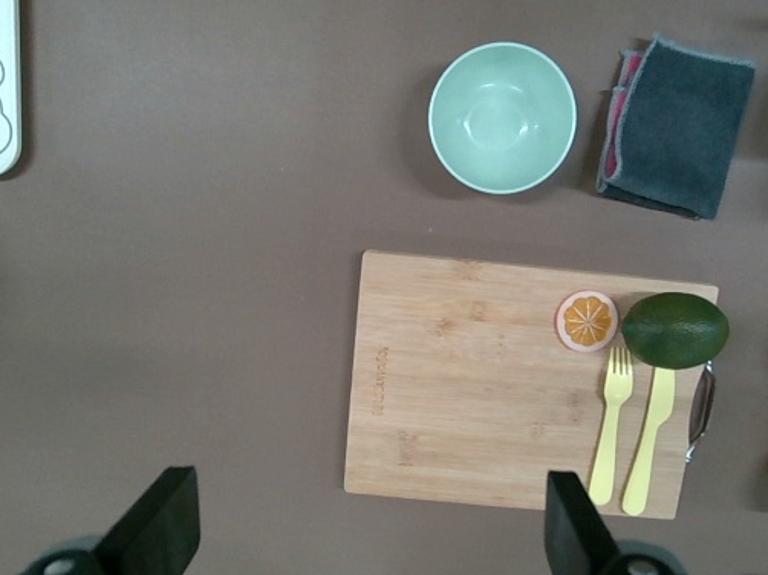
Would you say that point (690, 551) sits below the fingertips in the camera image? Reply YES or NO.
YES.
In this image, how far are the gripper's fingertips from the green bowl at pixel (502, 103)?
~411 mm.
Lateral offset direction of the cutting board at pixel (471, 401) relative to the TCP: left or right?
Right.
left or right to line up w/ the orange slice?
Right.
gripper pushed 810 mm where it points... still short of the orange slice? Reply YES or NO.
NO.
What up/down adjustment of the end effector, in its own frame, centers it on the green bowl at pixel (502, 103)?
Up 162 mm.
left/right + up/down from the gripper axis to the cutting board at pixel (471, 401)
Right 66 mm and down 110 mm.
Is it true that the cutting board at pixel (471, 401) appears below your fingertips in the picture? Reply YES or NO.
NO.
